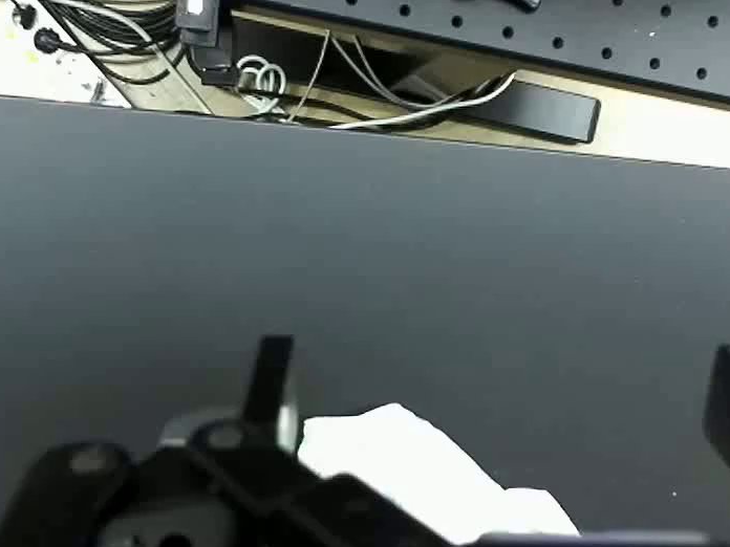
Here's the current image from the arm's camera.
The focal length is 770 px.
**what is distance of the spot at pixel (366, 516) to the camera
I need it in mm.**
Estimated at 90 millimeters.

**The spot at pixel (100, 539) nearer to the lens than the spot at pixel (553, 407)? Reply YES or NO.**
YES

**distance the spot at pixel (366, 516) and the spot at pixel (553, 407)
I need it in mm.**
Around 410 millimeters, point to point.

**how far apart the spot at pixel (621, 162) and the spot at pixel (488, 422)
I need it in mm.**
178 millimeters

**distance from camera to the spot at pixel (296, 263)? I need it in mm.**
Maybe 449 millimeters.

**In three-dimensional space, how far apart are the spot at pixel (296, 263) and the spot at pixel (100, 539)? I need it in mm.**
About 356 millimeters.

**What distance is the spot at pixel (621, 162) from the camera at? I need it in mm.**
Roughly 467 millimeters from the viewpoint.

